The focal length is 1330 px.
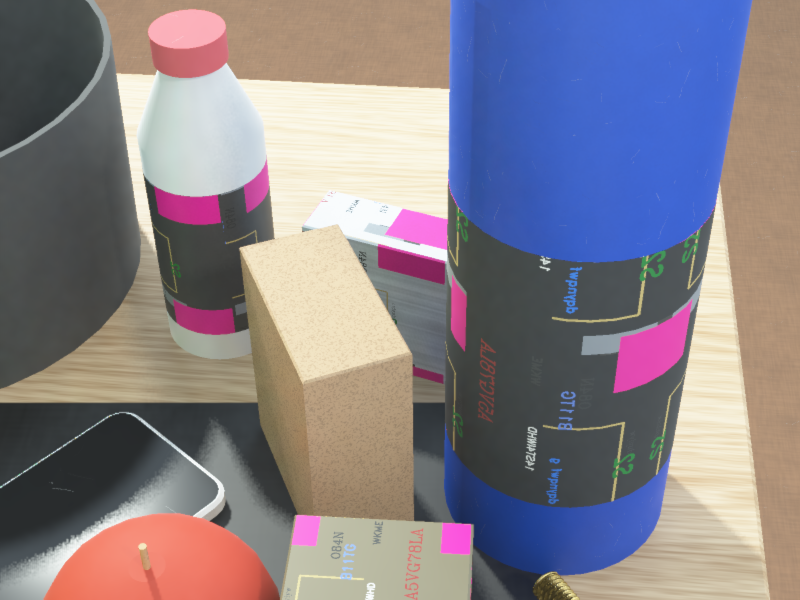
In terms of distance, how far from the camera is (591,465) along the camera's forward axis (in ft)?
1.534

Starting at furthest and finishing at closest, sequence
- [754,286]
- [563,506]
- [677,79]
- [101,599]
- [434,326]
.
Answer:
[754,286], [434,326], [563,506], [101,599], [677,79]

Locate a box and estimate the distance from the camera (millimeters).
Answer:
(330, 378), 452 millimeters

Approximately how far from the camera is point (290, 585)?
0.419 meters

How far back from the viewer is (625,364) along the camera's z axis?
43.7 centimetres

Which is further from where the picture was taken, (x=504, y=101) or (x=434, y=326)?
(x=434, y=326)

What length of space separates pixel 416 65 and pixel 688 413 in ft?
6.046

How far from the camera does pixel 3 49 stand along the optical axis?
2.220 ft

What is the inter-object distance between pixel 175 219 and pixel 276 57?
1876mm

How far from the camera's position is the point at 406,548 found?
1.407 ft

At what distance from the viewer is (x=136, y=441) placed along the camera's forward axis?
0.552 meters

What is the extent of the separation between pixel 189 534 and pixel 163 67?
7.37 inches

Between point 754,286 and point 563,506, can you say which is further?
point 754,286

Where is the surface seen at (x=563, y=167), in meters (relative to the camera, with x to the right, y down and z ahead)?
(0.047, -0.038, 0.385)

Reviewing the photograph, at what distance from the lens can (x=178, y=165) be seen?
0.531 metres

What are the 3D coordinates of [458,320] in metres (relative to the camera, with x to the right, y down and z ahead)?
(0.020, 0.007, 0.458)

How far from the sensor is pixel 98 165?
577 millimetres

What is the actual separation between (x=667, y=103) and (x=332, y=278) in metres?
0.161
